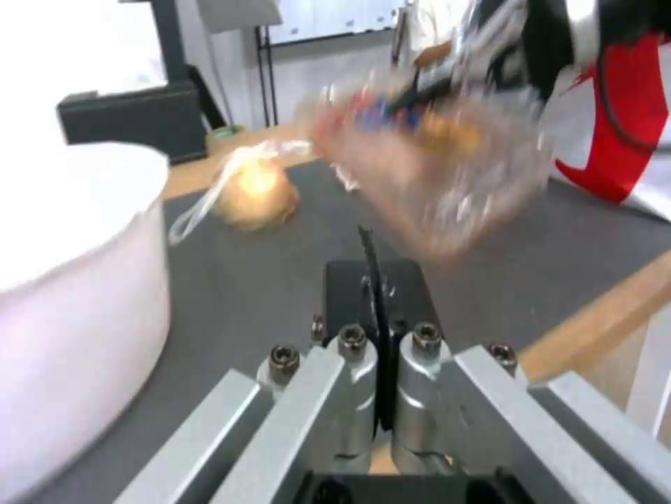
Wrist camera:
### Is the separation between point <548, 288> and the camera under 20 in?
yes

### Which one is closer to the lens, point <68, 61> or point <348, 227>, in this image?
point <348, 227>

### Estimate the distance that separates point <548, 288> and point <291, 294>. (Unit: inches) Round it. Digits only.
8

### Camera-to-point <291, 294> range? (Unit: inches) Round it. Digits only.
11

